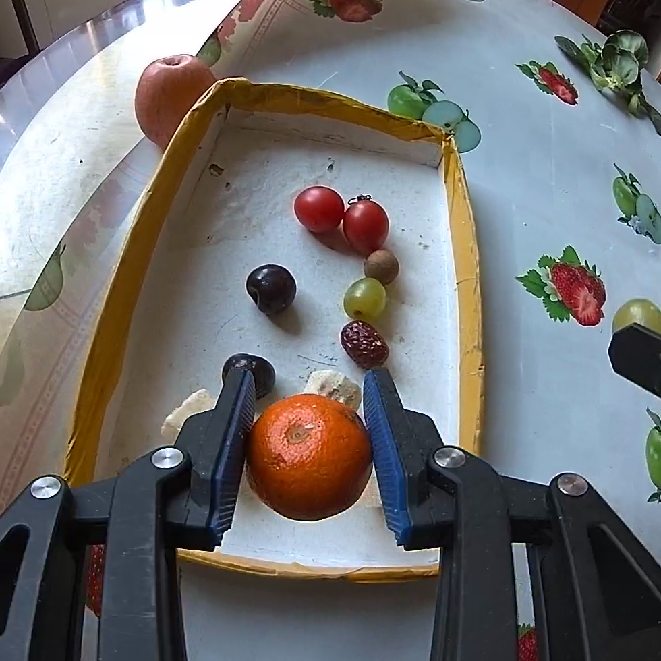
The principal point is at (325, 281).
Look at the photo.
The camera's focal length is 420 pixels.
### Relative to the camera, what is the 3D location of the green grape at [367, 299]? Give three values in centimetres along the axes x right, y down, z forward.
(3.4, 1.6, 23.3)

### x, y, z in centimetres of the red apple relative to the camera (x right, y down, z forward)?
(-9.6, -13.6, 26.6)

